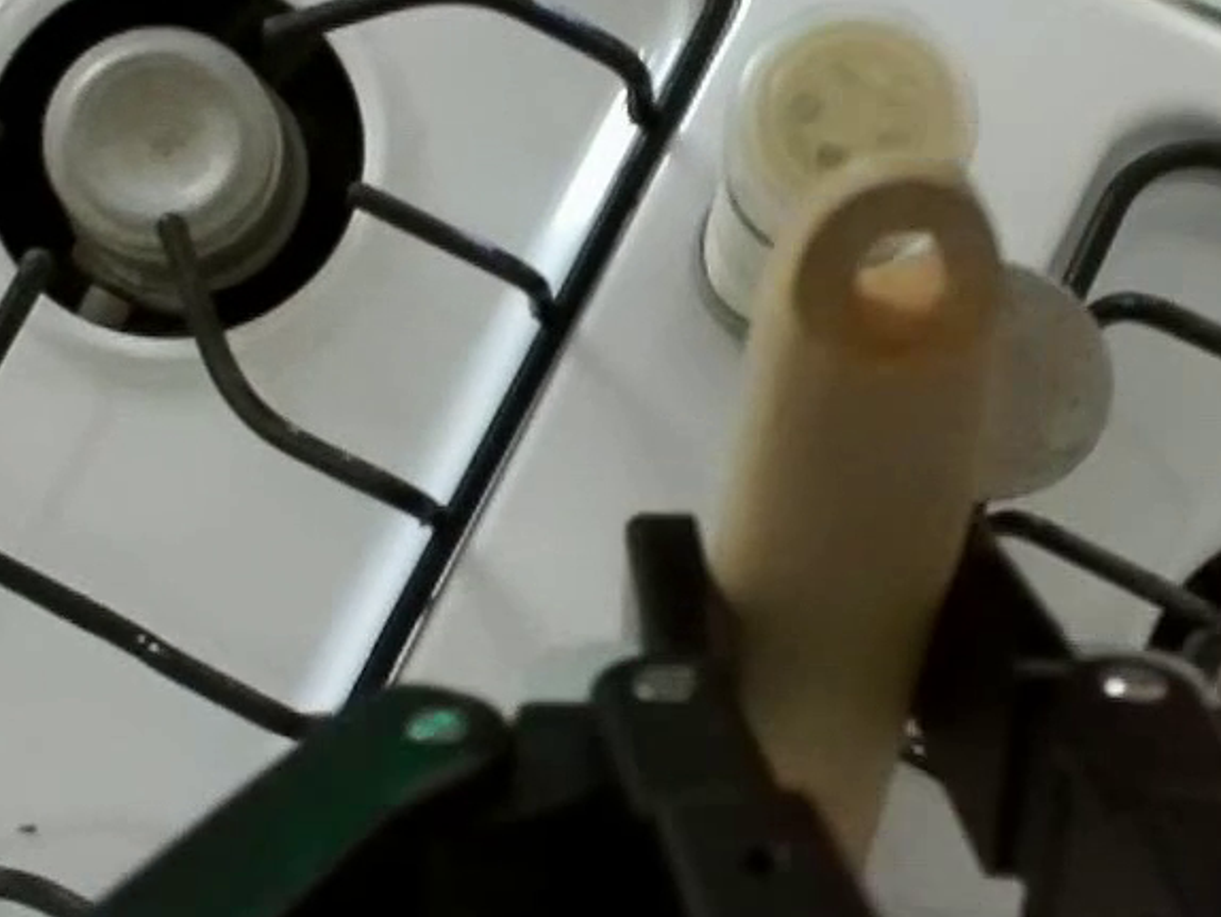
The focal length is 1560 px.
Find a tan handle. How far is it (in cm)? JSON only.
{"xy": [837, 535], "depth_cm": 14.6}
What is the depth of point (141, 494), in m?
0.396
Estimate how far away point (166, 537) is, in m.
0.394
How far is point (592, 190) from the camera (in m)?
0.397
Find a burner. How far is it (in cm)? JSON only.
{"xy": [156, 120], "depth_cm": 39.8}
